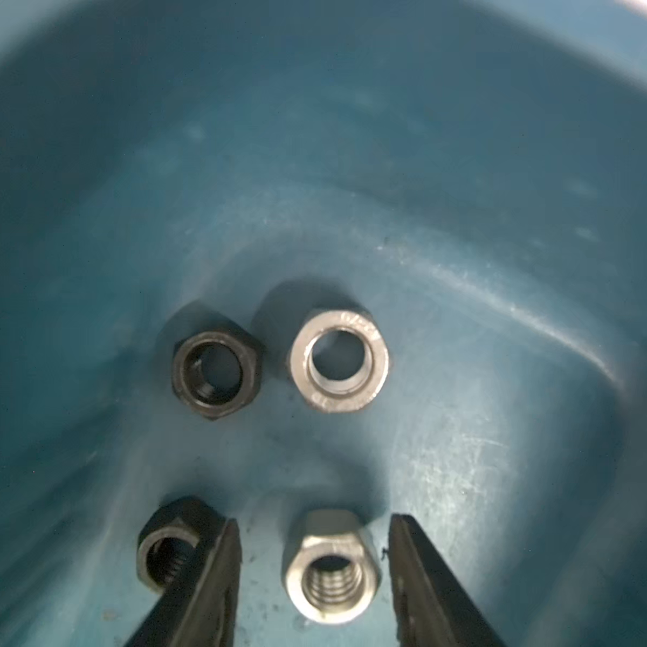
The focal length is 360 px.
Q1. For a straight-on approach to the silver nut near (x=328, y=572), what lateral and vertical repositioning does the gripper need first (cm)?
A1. right: 0.7 centimeters, down: 1.5 centimeters

